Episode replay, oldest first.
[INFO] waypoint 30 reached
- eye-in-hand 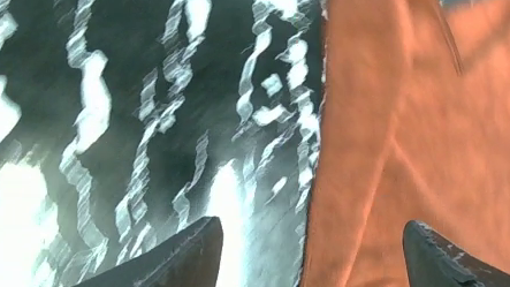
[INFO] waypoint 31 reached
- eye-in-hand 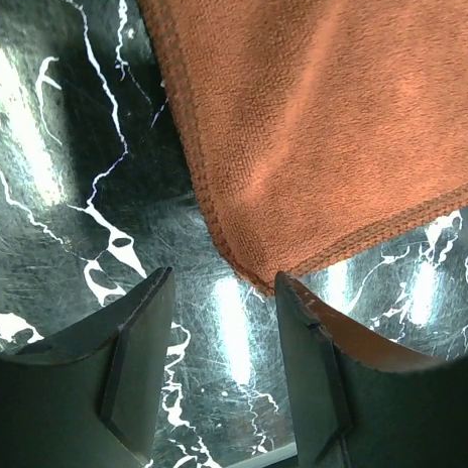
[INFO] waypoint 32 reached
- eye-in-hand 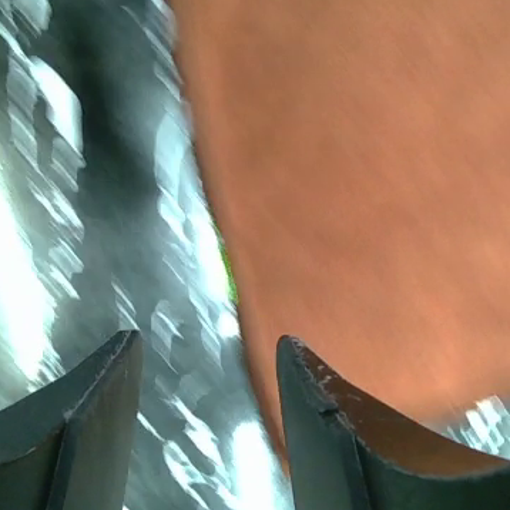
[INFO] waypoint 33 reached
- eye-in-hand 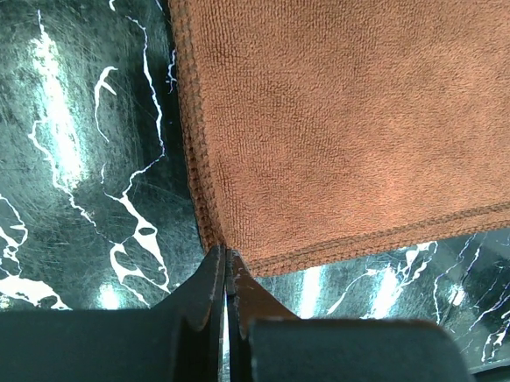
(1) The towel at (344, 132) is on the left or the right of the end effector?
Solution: Right.
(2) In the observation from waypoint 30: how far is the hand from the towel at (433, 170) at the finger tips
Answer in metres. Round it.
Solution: 0.23 m.
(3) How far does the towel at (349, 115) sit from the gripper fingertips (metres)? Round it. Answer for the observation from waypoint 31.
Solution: 0.08 m.
